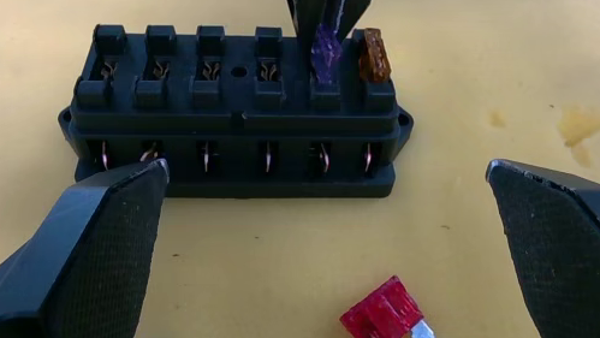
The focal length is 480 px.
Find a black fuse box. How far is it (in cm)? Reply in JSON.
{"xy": [232, 108], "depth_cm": 13.5}
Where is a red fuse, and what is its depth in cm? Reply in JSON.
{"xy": [387, 313], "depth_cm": 12.3}
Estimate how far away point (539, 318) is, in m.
0.084
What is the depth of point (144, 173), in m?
0.089
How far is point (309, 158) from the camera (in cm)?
14.2
